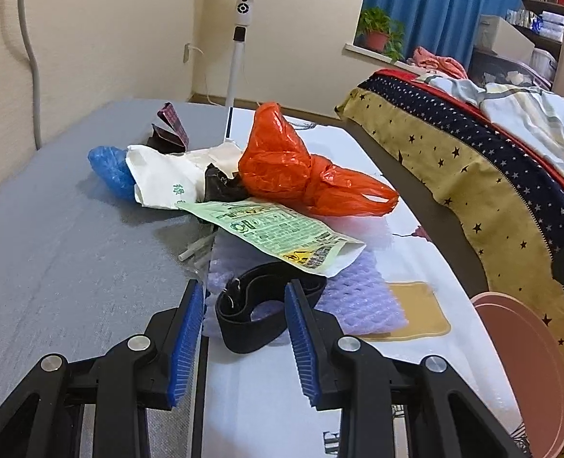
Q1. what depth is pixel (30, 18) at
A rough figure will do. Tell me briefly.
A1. That's 0.16m.

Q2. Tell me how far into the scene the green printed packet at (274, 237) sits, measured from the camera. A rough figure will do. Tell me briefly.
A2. It's roughly 0.20m from the lens.

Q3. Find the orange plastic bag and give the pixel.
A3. (293, 169)

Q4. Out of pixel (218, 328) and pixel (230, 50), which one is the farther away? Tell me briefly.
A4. Probably pixel (230, 50).

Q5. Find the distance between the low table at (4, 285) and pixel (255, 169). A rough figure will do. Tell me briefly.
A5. Straight line: 0.22m.

